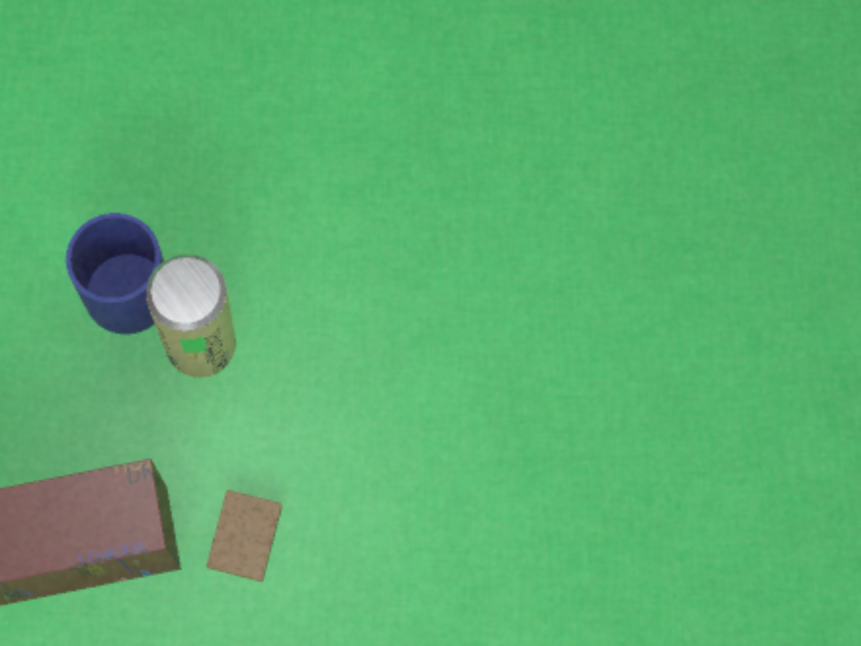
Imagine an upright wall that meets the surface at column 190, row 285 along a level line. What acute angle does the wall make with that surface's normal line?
0 deg
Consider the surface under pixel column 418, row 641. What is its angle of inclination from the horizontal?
0 deg
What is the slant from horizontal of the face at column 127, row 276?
0 deg
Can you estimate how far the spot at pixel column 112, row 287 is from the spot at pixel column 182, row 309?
16cm
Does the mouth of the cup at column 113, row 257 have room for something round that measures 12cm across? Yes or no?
No
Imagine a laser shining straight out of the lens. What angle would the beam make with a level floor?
73 deg
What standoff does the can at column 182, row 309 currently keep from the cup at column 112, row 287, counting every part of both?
1cm
